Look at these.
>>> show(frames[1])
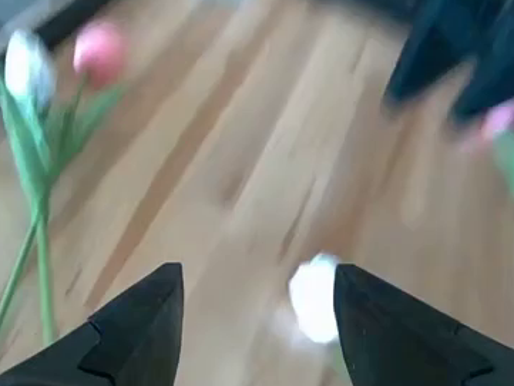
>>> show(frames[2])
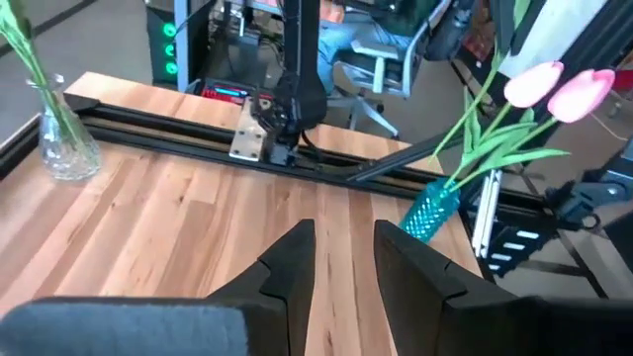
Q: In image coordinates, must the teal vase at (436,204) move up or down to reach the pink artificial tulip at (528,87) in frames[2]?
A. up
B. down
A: A
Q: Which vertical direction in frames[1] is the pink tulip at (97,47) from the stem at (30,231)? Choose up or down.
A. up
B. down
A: A
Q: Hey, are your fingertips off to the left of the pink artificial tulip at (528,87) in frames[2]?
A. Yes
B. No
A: A
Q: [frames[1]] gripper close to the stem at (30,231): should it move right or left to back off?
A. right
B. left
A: A
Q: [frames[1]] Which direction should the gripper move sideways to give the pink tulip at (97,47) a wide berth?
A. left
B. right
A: B
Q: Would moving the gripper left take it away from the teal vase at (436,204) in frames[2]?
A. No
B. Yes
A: B
